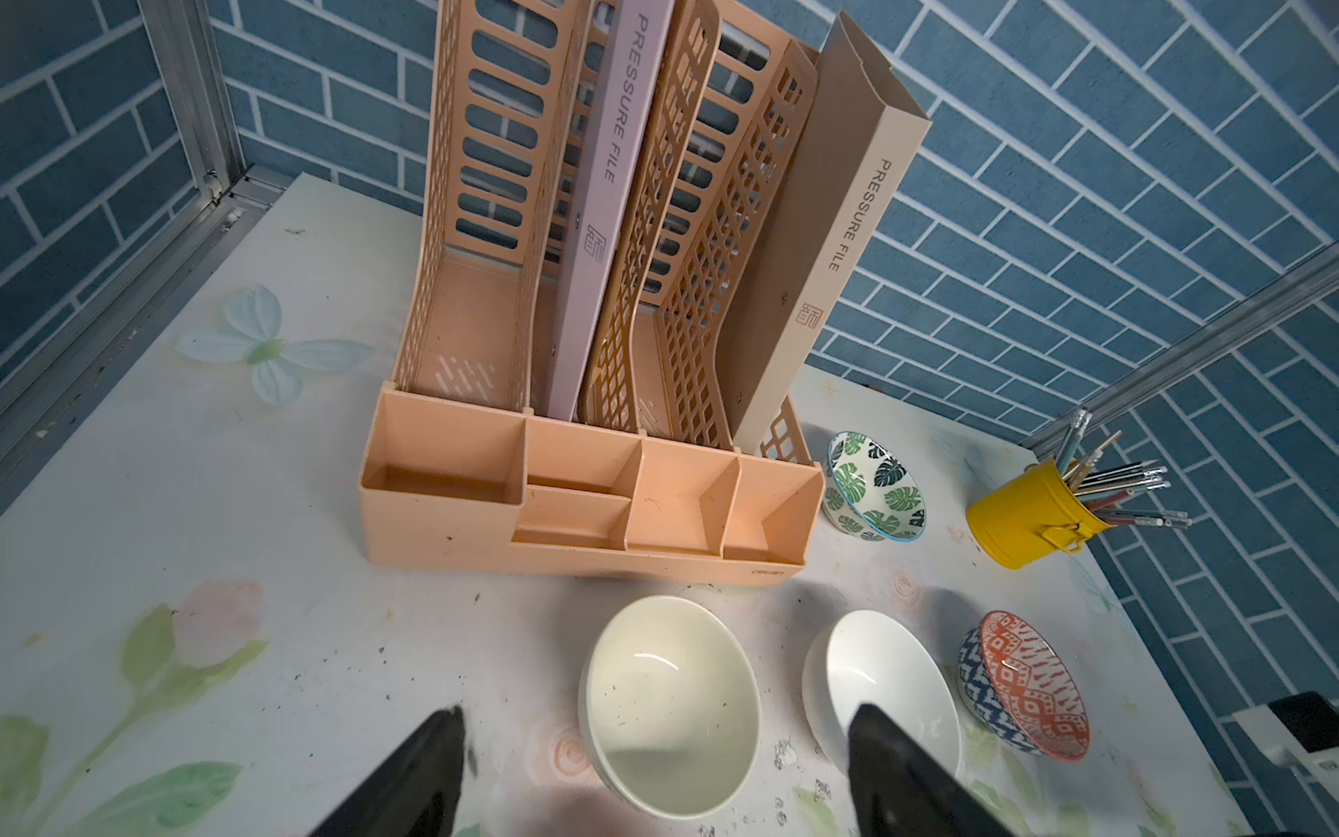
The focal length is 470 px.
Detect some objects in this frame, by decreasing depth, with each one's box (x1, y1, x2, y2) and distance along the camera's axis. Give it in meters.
yellow bucket: [967, 460, 1111, 569]; 0.546 m
green leaf bowl: [822, 431, 926, 542]; 0.528 m
red patterned bowl: [959, 610, 1090, 762]; 0.456 m
white bowl: [802, 610, 961, 774]; 0.375 m
peach plastic desk organizer: [360, 0, 824, 585]; 0.330 m
white bowl: [579, 596, 760, 820]; 0.326 m

